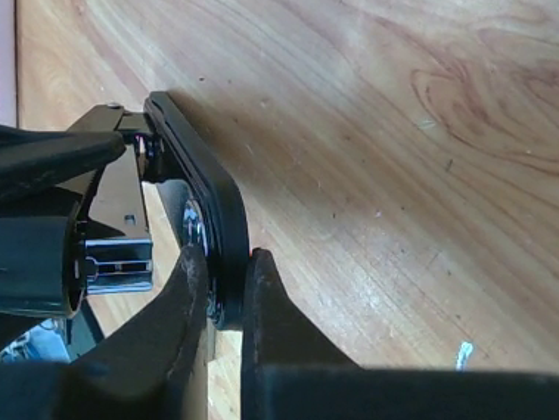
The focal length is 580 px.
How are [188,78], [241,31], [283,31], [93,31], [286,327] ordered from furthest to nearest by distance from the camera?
[93,31] → [188,78] → [241,31] → [283,31] → [286,327]

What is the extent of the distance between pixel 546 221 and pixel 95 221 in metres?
0.113

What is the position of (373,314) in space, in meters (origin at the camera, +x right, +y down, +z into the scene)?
(0.028, 0.031, 0.176)

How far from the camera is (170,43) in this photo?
0.253 meters

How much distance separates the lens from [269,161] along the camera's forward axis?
0.675 feet

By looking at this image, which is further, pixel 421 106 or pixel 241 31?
pixel 241 31

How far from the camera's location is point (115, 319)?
454 mm

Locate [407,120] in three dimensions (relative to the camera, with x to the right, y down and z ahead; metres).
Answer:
(0.032, -0.023, 0.146)

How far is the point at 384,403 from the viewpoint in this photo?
0.033 metres

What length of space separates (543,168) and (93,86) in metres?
0.307

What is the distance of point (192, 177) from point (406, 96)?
67mm

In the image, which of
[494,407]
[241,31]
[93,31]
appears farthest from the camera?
[93,31]

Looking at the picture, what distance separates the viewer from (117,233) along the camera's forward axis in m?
0.153

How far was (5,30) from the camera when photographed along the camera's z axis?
516mm

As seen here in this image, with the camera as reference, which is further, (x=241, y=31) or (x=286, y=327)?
(x=241, y=31)

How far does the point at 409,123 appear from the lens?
5.74 inches

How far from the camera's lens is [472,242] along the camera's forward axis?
0.138 meters

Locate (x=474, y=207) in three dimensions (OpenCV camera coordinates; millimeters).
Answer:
(45, -1, 135)

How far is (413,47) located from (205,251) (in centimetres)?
7.5

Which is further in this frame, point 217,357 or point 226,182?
point 226,182

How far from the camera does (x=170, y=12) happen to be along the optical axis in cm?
24.5

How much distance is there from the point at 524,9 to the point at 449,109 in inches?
1.11

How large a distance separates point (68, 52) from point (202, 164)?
27.4 cm
